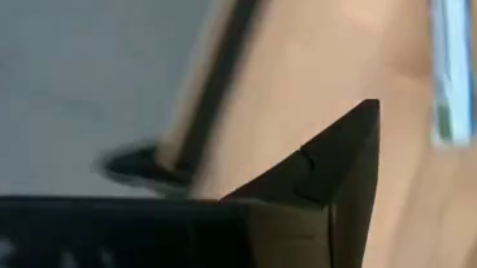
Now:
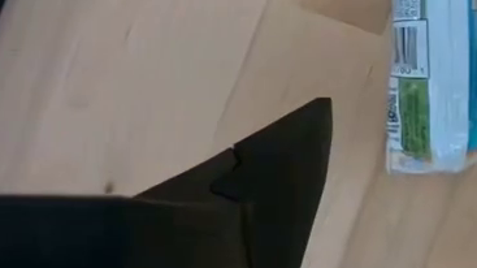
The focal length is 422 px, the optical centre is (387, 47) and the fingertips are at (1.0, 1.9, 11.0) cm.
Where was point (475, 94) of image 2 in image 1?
[471, 107]
